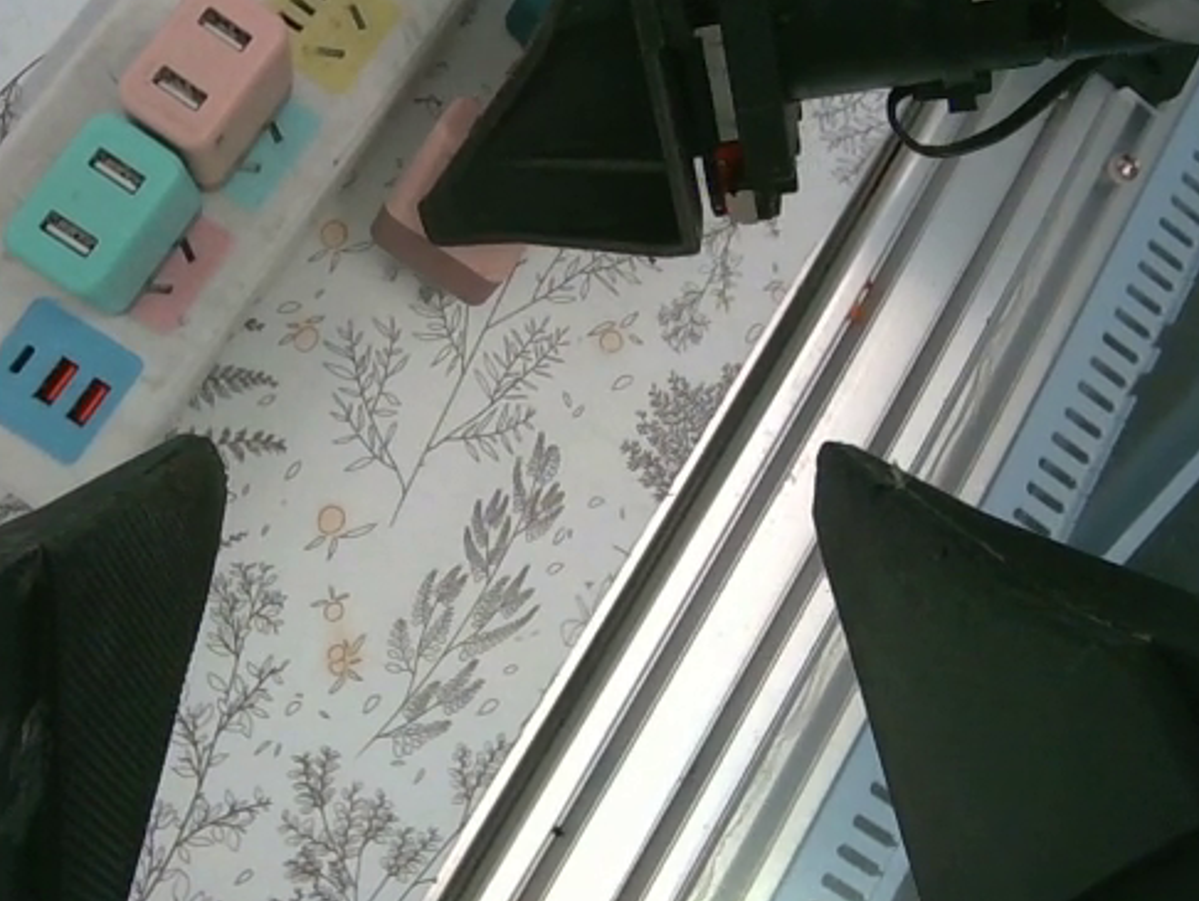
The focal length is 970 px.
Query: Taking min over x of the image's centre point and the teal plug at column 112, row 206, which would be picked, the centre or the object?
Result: the object
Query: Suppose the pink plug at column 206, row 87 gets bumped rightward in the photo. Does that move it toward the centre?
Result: yes
